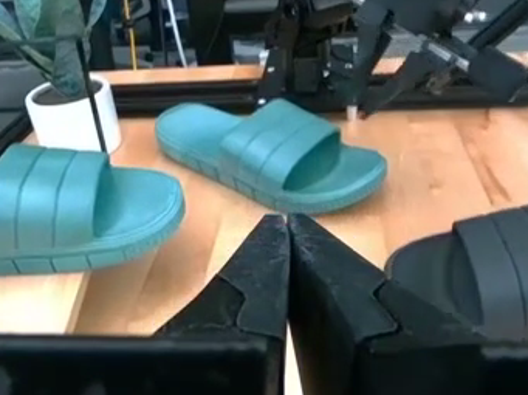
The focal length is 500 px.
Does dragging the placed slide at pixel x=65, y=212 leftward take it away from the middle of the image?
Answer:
yes
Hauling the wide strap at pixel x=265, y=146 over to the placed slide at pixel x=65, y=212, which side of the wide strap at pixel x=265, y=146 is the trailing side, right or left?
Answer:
right
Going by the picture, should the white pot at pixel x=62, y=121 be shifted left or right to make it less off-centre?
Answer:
right
